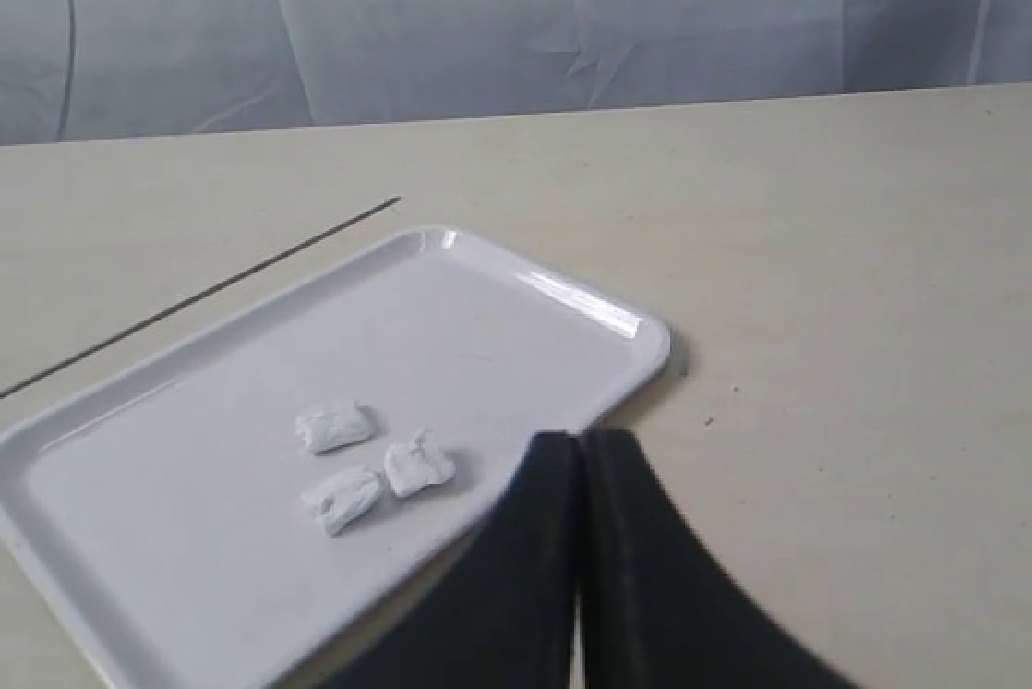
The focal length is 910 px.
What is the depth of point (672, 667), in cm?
6.7
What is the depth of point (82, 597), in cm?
32.7
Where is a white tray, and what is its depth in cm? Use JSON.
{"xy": [167, 540], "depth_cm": 35.1}
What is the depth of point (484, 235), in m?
0.536
